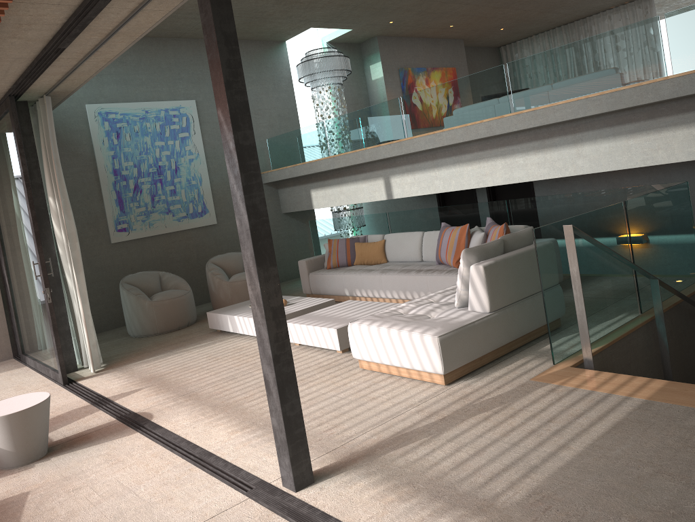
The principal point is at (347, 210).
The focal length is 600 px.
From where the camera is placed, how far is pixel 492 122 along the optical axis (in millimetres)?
6673

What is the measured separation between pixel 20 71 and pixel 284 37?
6.11m

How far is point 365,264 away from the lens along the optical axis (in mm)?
8081

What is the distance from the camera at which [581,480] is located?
2.73 metres

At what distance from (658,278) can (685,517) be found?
3398mm

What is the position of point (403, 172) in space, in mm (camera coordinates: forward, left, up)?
(8253, -770, 517)

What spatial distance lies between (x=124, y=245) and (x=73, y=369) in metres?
2.75

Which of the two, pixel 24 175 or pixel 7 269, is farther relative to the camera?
pixel 7 269

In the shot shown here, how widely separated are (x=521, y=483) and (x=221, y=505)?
1510 millimetres

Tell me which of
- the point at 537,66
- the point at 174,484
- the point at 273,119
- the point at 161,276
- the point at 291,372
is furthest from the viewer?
the point at 273,119

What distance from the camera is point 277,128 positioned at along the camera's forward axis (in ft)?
35.4

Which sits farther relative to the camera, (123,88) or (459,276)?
(123,88)

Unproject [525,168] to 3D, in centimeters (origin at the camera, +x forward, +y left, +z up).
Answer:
(677, -201, 48)

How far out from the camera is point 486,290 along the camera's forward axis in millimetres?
4488

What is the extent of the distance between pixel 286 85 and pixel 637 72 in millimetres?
6682

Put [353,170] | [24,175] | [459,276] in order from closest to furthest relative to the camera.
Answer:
[459,276]
[24,175]
[353,170]

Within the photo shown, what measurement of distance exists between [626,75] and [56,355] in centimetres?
619

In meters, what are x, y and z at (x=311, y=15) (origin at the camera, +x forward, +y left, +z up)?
(9.73, 0.59, 3.15)

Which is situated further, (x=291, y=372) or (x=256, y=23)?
(x=256, y=23)

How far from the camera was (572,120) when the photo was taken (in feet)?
20.5

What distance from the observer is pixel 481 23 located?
482 inches

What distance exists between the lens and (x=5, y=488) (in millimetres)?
3765

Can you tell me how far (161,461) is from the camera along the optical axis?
3.77 m
